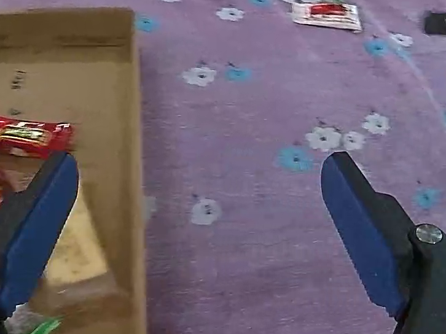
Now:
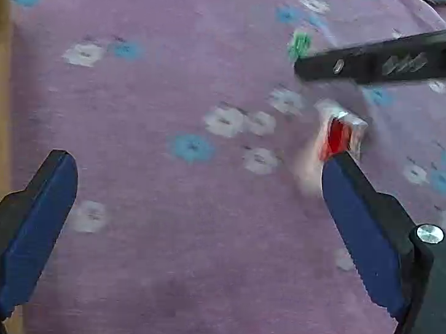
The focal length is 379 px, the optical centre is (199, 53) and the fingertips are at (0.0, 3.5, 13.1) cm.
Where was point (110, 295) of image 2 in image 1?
[219, 278]
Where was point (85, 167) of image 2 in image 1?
[202, 171]
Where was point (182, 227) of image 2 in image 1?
[282, 225]
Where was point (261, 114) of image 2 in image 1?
[353, 133]
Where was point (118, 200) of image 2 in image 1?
[228, 199]
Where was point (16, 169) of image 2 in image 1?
[145, 169]
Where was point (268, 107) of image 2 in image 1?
[360, 127]
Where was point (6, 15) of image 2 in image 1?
[133, 37]
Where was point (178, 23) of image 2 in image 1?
[282, 52]
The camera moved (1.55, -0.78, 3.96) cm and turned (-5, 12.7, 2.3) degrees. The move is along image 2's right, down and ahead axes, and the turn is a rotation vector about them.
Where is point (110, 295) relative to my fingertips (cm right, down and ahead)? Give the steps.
Same point in image 1: (219, 278)
Lens distortion: too large to triangulate
Depth by eye ~ 15.1 cm
Right of the camera ~ -4.3 cm
Down from the camera ~ 11.5 cm
Offset = (right, down, depth) - fingertips = (-4.3, 11.5, 15.1) - (0.0, 3.5, 13.1) = (-4.3, 8.0, 2.0) cm
Is that point where the fingertips would close? no
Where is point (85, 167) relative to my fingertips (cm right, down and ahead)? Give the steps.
Same point in image 1: (202, 171)
Lens distortion: too large to triangulate
Depth by eye ~ 20.1 cm
Right of the camera ~ -6.5 cm
Down from the camera ~ 6.5 cm
Offset = (right, down, depth) - fingertips = (-6.5, 6.5, 20.1) - (0.0, 3.5, 13.1) = (-6.5, 3.0, 7.0) cm
Is that point where the fingertips would close? no
